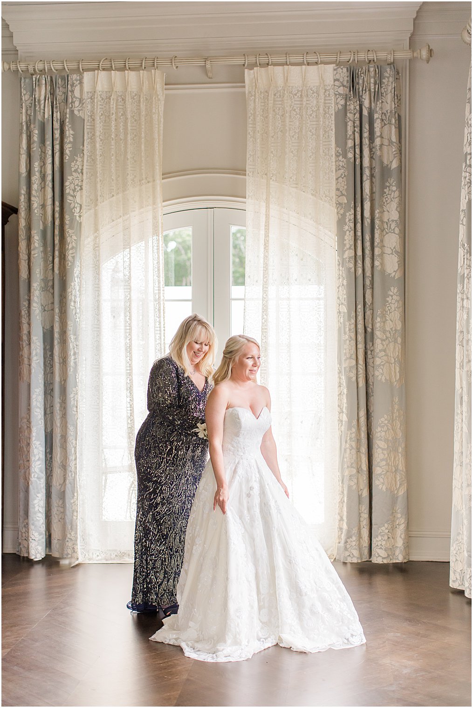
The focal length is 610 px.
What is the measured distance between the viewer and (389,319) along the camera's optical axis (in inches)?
161

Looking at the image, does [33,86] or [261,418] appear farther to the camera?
[33,86]

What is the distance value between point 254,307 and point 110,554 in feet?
6.40

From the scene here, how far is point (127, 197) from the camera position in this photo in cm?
421

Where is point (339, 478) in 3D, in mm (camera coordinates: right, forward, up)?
(689, 4098, -835)

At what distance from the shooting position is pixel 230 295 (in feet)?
14.5

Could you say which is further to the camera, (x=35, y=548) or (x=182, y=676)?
(x=35, y=548)

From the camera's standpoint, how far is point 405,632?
2.95 metres

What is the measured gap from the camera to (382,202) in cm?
409

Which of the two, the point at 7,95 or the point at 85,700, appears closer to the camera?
the point at 85,700

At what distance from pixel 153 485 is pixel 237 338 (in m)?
0.93

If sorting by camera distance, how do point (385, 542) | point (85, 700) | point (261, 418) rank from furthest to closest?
point (385, 542) > point (261, 418) > point (85, 700)

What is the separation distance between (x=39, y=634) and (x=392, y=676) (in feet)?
5.50

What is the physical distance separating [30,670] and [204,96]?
12.0ft

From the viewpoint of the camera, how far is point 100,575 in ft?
12.8

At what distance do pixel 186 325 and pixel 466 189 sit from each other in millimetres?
1790

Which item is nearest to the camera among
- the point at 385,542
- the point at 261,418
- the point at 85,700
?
the point at 85,700

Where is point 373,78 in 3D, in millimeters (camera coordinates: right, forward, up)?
(911, 4066, 1835)

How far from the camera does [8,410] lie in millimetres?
4477

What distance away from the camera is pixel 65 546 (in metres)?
4.19

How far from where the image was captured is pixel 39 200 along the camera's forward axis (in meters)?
4.26

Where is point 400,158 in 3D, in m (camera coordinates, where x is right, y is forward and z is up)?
(1.11, 4.11, 1.32)

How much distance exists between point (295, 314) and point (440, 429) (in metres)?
1.28
